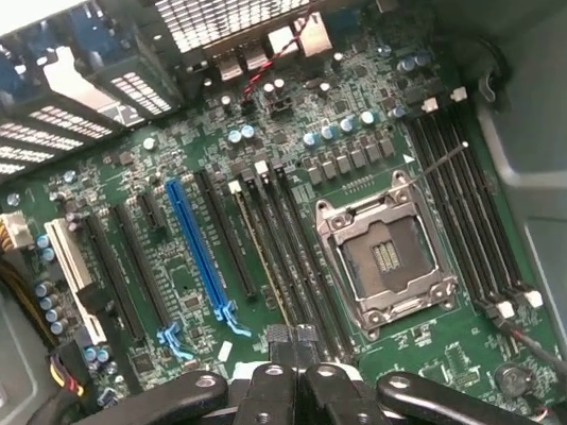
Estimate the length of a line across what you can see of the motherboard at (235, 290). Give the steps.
Actual size ≈ 30.8 cm
Endpoints: (84, 353), (498, 183)
Size in the image = √((498 - 84)² + (353 - 183)²) = 448 px
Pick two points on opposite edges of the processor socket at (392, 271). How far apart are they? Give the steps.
Actual size ≈ 8.4 cm
Endpoints: (364, 199), (408, 313)
Size in the image = √((408 - 364)² + (313 - 199)²) = 122 px
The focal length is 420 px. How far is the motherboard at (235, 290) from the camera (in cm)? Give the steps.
Depth = focal length · actual size / size in the image = 420 · 30.8 / 448 = 28.9 cm
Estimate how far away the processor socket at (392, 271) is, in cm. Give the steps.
Depth = focal length · actual size / size in the image = 420 · 8.4 / 122 = 28.9 cm
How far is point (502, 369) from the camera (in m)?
0.290
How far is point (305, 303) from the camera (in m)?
0.289
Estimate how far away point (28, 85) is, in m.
0.175
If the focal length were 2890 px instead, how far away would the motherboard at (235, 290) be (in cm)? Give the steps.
Depth = focal length · actual size / size in the image = 2890 · 30.8 / 448 = 198.7 cm
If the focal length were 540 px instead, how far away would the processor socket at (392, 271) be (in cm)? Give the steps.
Depth = focal length · actual size / size in the image = 540 · 8.4 / 122 = 37.2 cm
